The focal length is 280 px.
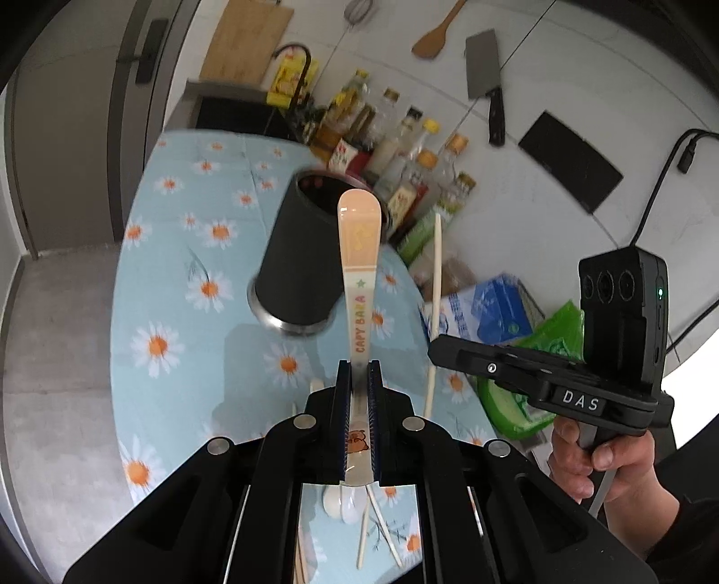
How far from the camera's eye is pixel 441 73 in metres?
0.449

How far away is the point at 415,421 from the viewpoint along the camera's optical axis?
0.079m

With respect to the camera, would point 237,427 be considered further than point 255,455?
Yes

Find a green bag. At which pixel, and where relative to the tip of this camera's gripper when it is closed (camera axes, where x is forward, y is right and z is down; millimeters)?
(552,332), offset (194, 272, 11)

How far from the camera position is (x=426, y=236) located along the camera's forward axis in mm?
479

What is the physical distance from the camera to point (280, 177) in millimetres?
522

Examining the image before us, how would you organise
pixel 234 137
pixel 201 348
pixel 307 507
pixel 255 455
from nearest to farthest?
pixel 255 455 → pixel 307 507 → pixel 201 348 → pixel 234 137

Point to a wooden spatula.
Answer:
(433, 38)

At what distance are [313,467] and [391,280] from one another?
0.422 meters

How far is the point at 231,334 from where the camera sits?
282 mm

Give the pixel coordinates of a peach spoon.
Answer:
(359,251)

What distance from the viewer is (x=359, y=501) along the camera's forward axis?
0.223 meters

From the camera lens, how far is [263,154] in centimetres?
55.6

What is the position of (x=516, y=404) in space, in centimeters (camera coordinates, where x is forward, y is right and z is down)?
(35.4, 23.5, 15.9)

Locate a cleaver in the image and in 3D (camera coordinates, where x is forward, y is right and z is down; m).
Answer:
[487, 81], at (0.360, 0.238, -0.413)

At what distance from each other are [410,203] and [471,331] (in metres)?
0.245

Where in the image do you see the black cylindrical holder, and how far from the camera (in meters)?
(292, 251), 0.243 meters

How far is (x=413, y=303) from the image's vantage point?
0.463m

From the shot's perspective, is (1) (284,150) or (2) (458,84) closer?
(2) (458,84)

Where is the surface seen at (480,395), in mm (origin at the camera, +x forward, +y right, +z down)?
(403, 193, 155)

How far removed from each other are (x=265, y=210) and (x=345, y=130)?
342 millimetres

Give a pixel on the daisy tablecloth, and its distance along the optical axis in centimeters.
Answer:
(170,234), 31.3 centimeters

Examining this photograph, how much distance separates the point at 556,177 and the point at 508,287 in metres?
0.197
